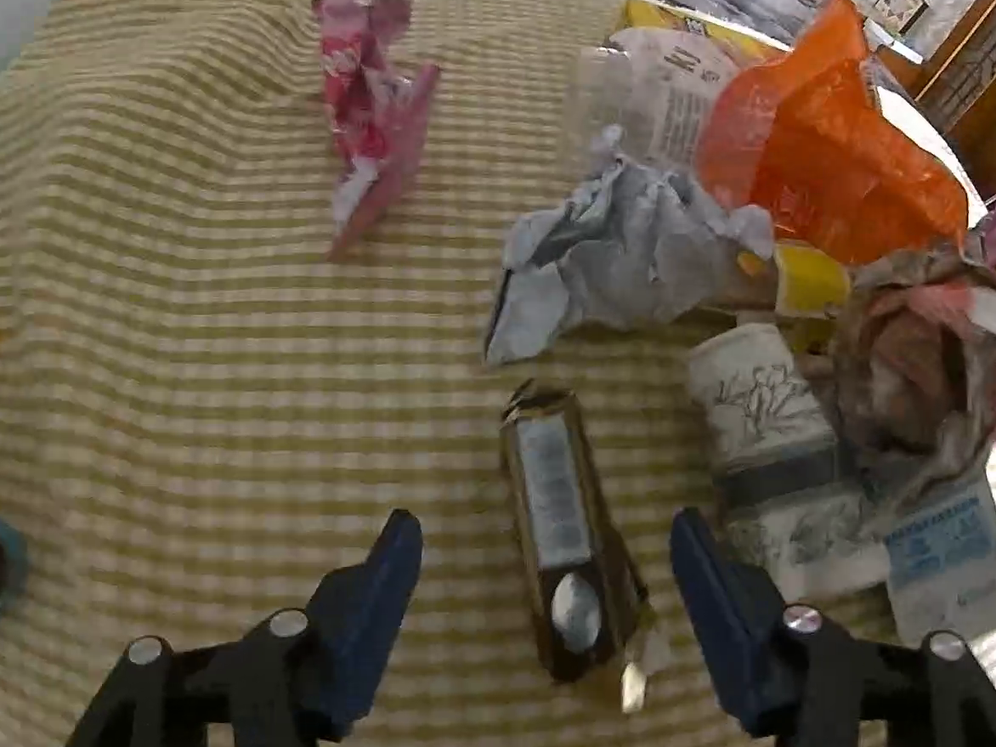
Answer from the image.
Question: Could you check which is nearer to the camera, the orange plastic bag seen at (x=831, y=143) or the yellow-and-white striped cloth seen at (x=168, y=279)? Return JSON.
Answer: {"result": "orange plastic bag"}

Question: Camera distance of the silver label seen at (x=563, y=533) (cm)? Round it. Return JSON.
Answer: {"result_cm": 12}

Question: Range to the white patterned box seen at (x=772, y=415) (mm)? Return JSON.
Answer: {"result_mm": 139}

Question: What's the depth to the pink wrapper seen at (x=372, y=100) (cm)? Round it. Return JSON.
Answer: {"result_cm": 18}

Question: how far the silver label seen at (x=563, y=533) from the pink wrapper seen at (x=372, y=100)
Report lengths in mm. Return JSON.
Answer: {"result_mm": 178}

